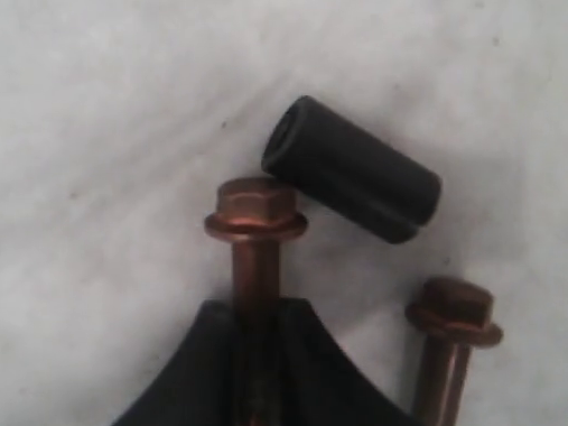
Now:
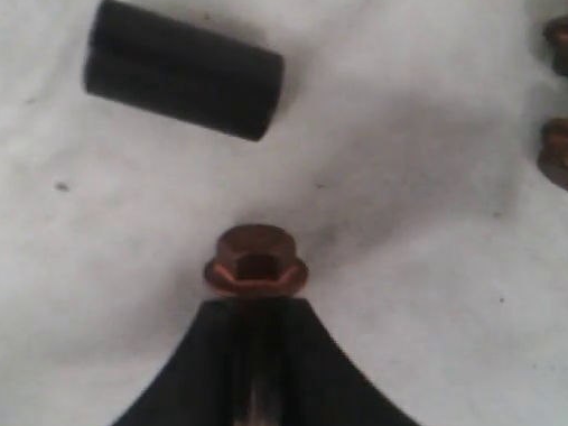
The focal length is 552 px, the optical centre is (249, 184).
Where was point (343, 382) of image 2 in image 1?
on the gripper
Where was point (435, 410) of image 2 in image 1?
out of view
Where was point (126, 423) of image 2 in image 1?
on the gripper
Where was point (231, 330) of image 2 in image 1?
on the gripper
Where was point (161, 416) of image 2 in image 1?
on the gripper
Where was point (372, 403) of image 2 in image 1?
on the gripper
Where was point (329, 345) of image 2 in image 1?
on the gripper
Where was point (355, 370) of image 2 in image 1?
on the gripper
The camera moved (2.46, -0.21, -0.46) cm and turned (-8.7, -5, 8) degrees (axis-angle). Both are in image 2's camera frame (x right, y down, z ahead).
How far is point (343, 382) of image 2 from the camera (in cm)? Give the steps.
In image 1: it moves with the camera, so can't triangulate
Estimated depth ~ 8.2 cm
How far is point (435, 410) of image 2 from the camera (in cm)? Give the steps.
In image 1: out of view, so can't triangulate
Estimated depth ~ 15.8 cm
